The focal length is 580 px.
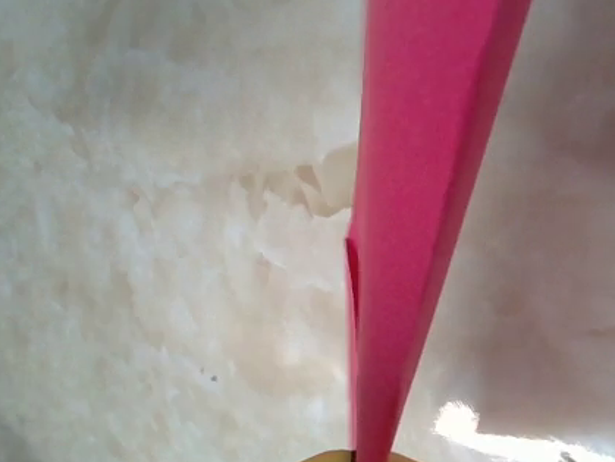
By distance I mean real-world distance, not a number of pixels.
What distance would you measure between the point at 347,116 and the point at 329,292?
0.069 metres

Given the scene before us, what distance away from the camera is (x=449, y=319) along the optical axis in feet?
0.631

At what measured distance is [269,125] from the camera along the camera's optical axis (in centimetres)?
24.6

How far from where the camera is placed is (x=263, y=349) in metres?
0.263

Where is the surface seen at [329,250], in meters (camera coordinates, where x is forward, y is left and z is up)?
(0.228, -0.009, -0.008)

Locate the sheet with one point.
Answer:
(438, 99)

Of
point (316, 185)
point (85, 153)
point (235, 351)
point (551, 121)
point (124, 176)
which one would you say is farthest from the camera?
point (85, 153)

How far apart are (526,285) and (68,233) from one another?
0.309m

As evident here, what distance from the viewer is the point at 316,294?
235mm

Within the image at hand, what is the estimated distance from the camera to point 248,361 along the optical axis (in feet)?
0.887

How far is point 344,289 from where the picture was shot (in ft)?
0.737

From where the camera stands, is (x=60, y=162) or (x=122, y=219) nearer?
(x=122, y=219)

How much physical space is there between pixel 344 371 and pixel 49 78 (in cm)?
28.1

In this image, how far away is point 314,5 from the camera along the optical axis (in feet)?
0.729

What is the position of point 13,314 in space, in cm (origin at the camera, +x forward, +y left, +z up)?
(47.0, 23.0, -6.6)

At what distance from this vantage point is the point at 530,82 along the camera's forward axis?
167 millimetres

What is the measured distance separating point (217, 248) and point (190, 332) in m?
0.053

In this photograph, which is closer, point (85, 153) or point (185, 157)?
point (185, 157)
